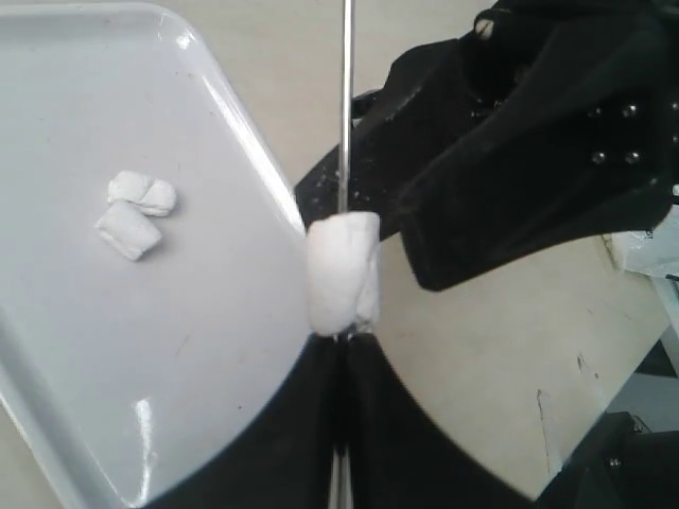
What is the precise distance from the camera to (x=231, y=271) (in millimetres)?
276

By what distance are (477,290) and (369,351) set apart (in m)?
0.339

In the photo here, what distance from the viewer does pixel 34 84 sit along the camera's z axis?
0.825ft

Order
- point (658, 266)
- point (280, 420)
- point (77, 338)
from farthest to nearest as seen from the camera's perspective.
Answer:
point (658, 266)
point (77, 338)
point (280, 420)

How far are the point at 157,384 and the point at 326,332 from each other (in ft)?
0.491

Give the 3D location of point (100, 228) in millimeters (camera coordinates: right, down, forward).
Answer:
(-103, -1, 229)

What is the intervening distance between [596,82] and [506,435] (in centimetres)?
32.4

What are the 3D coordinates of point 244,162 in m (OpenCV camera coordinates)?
(-0.056, -0.041, 0.311)

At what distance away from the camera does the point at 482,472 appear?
0.068m

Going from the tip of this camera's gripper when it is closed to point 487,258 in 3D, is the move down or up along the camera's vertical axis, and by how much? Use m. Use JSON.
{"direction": "up", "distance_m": 0.026}

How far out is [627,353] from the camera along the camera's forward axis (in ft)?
1.871

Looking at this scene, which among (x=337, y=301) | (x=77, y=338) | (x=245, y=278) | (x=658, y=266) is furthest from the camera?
(x=658, y=266)

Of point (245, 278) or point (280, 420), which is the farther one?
point (245, 278)

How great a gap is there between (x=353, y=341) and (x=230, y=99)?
246 mm

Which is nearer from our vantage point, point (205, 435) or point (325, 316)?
point (325, 316)

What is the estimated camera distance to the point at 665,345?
0.655m

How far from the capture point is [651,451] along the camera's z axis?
403 millimetres

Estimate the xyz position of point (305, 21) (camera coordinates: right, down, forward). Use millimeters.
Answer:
(-26, -168, 421)

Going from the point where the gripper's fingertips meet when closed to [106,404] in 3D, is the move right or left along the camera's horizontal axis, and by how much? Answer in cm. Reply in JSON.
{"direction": "left", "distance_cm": 9.5}

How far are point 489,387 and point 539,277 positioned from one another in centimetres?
16.0

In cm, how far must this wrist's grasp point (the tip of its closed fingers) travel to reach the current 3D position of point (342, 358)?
1.9

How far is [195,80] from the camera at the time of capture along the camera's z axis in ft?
1.033

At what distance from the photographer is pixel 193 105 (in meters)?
0.304

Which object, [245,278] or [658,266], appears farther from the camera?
[658,266]

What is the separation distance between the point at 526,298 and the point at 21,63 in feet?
1.360

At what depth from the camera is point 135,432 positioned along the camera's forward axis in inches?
8.49

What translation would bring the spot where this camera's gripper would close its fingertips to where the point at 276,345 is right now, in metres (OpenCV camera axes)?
(-0.034, 0.029, 0.157)
